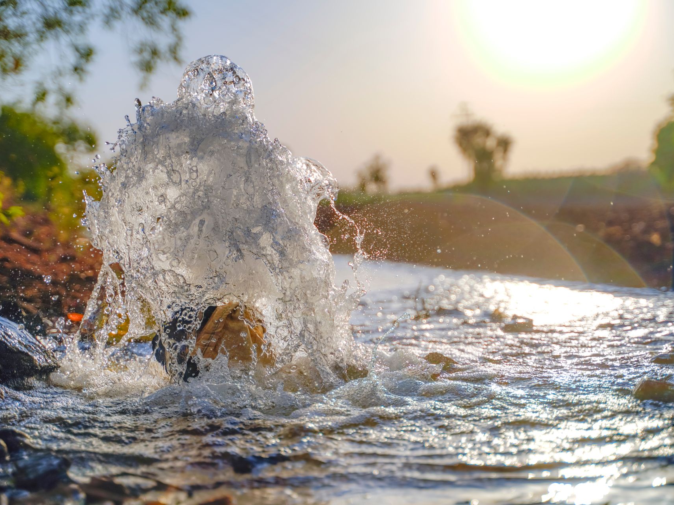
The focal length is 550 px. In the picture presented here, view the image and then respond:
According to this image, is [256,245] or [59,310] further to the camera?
[59,310]

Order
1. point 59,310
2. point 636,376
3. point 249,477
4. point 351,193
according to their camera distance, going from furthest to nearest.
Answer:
point 351,193 → point 59,310 → point 636,376 → point 249,477

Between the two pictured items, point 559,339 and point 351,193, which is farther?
point 351,193

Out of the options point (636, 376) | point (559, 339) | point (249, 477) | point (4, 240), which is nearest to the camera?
point (249, 477)

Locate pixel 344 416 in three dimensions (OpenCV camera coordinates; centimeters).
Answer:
(4, 83, 275)

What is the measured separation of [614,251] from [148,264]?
9694 mm

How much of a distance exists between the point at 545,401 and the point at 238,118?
2608 millimetres

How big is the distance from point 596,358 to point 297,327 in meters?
2.20

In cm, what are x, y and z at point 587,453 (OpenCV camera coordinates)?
(101, 81, 219)

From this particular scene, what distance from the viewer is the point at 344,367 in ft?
11.7

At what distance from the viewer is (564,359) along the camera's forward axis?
3979 millimetres

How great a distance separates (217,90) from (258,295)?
149 cm

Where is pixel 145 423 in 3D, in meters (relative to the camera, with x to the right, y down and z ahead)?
(-0.93, 0.83, 2.66)

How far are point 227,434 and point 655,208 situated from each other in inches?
593

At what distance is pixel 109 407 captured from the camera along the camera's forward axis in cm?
293

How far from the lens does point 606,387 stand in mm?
3156

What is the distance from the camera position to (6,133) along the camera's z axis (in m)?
9.72

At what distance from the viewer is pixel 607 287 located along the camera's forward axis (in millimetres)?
8264

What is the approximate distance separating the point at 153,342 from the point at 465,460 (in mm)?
2422

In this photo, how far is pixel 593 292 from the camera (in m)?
7.74

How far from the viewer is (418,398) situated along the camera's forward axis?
10.1 feet

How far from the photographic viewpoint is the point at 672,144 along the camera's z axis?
19.0m

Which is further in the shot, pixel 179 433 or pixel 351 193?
pixel 351 193
